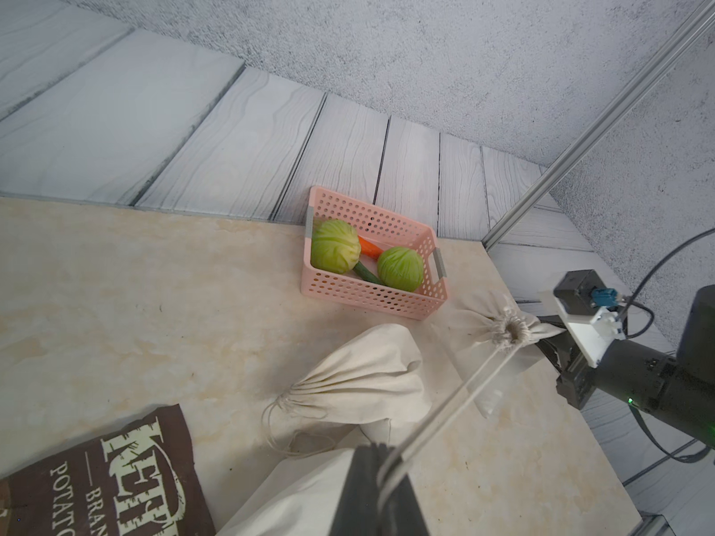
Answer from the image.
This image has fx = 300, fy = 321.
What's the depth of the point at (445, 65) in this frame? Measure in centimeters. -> ~52.8 cm
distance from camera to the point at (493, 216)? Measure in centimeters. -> ~87.3 cm
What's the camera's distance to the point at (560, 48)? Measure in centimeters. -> ~55.8 cm
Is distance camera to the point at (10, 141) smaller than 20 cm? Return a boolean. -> false
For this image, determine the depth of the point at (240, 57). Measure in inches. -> ~17.2 in
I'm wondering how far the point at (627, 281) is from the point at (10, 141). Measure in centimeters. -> ~108.9 cm
